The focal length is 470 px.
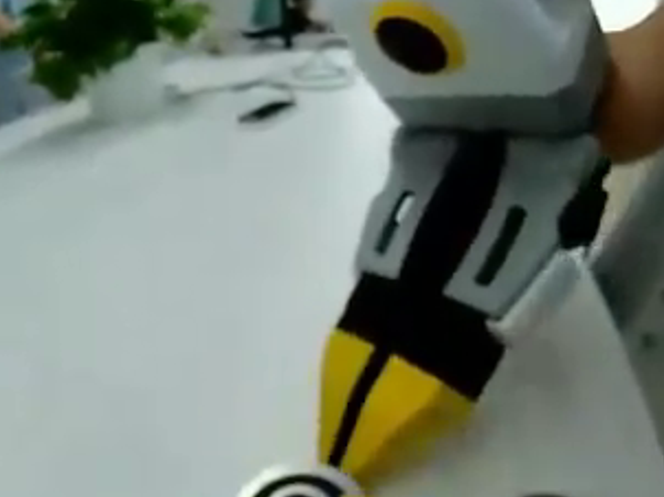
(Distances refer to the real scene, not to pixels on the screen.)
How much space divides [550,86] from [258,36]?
6.464ft

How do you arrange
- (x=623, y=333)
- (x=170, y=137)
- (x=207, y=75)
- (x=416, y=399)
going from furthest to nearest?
(x=207, y=75) > (x=170, y=137) > (x=623, y=333) > (x=416, y=399)

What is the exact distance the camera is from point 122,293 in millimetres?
253

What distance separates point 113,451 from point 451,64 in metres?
0.18

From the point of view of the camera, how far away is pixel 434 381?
123mm

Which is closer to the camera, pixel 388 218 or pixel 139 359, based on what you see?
pixel 388 218

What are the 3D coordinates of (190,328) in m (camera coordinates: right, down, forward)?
(-0.070, 0.039, 0.222)

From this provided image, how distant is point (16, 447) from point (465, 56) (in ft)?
0.71

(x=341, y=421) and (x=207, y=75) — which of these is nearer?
(x=341, y=421)

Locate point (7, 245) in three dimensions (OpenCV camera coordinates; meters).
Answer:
(-0.269, -0.009, 0.324)

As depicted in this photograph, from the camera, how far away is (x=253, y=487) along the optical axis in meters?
0.12

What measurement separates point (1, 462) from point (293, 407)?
12.7 cm

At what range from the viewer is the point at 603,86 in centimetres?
13.8

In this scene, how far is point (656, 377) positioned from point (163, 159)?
0.49 meters

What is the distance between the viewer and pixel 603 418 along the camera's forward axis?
6.40 inches

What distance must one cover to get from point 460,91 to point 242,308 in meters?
0.15

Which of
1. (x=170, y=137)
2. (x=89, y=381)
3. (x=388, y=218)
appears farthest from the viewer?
(x=170, y=137)

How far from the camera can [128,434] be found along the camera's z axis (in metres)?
0.16

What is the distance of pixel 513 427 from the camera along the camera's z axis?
163 mm

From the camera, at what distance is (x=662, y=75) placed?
14.3 cm

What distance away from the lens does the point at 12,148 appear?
0.69m

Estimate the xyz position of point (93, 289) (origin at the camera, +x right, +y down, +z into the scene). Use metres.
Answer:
(-0.144, 0.023, 0.257)

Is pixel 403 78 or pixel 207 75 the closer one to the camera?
pixel 403 78
